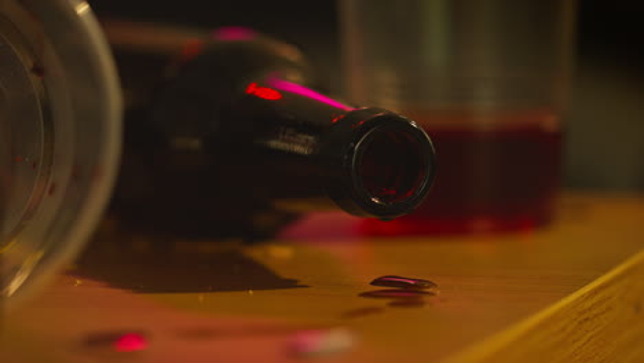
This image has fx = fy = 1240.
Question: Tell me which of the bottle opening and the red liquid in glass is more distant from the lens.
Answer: The red liquid in glass.

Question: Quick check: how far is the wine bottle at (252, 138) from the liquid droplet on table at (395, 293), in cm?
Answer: 6.9 cm.

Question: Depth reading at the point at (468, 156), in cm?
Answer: 40.3 cm.

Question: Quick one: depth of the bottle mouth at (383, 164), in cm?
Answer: 30.9 cm.

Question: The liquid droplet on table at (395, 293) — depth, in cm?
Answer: 30.3 cm.

